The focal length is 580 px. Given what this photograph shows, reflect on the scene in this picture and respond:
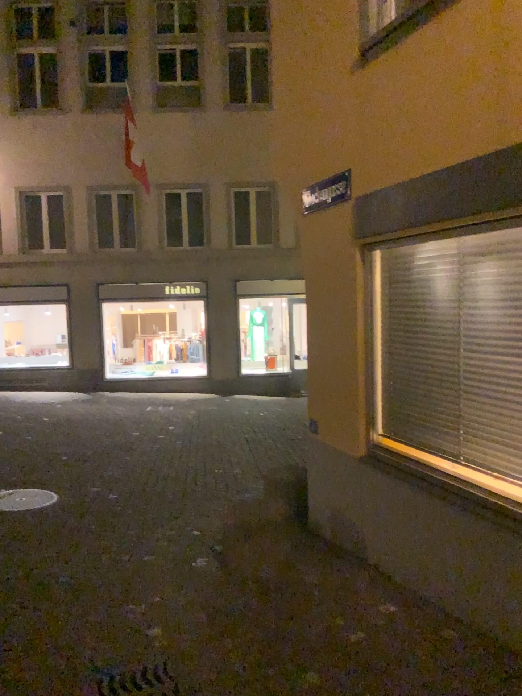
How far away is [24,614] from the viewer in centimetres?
352

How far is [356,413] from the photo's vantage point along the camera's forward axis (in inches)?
166

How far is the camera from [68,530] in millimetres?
4977

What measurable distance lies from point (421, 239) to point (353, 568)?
2290 mm

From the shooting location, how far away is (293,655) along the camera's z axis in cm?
300

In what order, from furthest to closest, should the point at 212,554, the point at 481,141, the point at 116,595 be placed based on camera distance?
the point at 212,554, the point at 116,595, the point at 481,141

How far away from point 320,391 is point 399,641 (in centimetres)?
210

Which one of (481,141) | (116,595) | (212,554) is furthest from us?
(212,554)

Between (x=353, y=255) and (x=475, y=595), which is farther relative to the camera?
(x=353, y=255)

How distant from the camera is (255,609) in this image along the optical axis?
3.51 metres

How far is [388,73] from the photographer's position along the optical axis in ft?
11.9

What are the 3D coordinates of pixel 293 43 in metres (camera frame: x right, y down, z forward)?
(0.29, -2.55, 4.98)

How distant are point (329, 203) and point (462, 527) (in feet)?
8.32

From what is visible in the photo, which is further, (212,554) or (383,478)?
(212,554)

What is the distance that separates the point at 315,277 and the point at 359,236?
2.39ft

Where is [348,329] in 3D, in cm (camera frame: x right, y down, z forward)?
(64, -8, 424)

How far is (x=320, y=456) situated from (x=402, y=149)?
2.50 meters

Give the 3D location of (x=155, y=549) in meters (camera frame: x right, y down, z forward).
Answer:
(-0.83, 1.65, 4.57)

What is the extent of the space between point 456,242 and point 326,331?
1.65 meters

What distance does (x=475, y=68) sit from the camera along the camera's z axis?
2.94 metres

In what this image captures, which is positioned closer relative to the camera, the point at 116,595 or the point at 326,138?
the point at 116,595

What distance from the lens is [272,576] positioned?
3.94m

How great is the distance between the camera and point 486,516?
3037 mm
